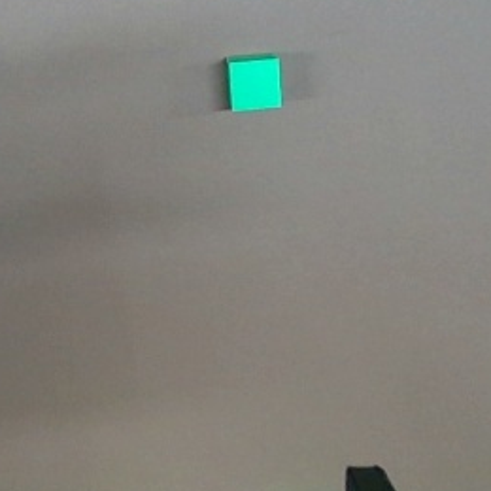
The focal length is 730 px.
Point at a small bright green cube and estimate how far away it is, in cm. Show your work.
Location: (253, 76)
Edge pixels: (252, 55), (256, 110)
Span in the image = sqrt((256 - 252)^2 + (110 - 55)^2) = 55 px
Actual span ≈ 3.8 cm
Distance from the camera = focal length * actual span / span in the image = 730 * 3.8 / 55 = 50.4 cm
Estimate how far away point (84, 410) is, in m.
0.648
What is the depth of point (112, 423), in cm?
65.3
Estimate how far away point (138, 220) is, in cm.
58.5
